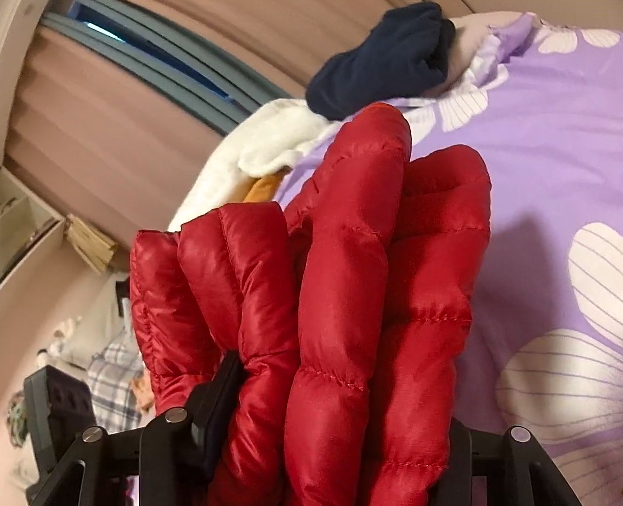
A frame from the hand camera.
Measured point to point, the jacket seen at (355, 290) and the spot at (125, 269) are 183 cm apart.
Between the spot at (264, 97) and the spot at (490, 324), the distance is 110 cm.
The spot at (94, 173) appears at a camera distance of 121 cm.
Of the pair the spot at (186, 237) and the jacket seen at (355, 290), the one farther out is the spot at (186, 237).
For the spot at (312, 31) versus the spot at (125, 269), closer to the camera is the spot at (312, 31).
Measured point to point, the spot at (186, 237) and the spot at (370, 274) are 7 cm apart.
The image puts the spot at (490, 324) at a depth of 14 cm.
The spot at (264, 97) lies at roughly 102 cm from the camera.
